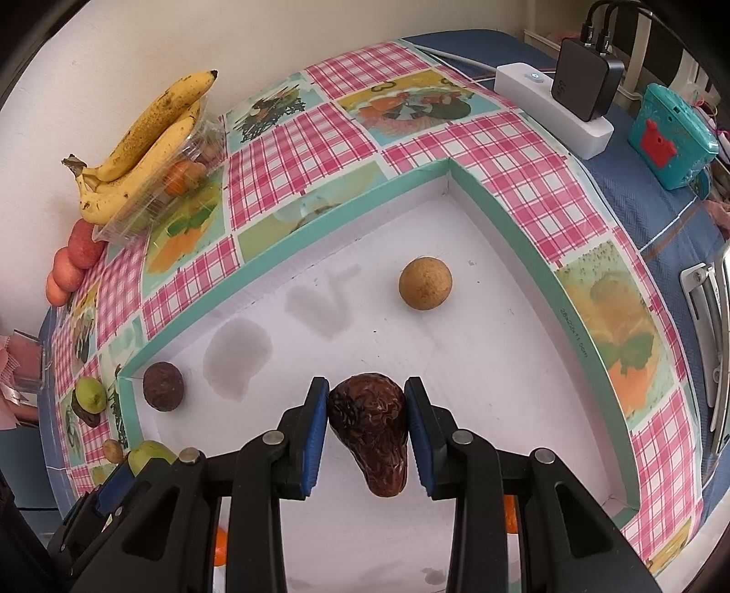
Tell me the distance from the viewpoint to the spot at pixel (378, 252). Roughly is fine.
Answer:
16 cm.
In terms of distance to the camera, which is greater: the spot at pixel (557, 411) or the spot at pixel (450, 421)?
Answer:
The spot at pixel (557, 411).
Is the spot at pixel (199, 166) nearer to the point the photo was taken from than the spot at pixel (563, 445)?
Answer:
Nope.
Is the spot at pixel (274, 445) nearer to the camera than the spot at pixel (450, 366), or the other way round?
Answer:
The spot at pixel (274, 445).
Find the distance between the spot at pixel (378, 252) and the spot at pixel (563, 445). Roughly is fine.
Answer:
15 cm.
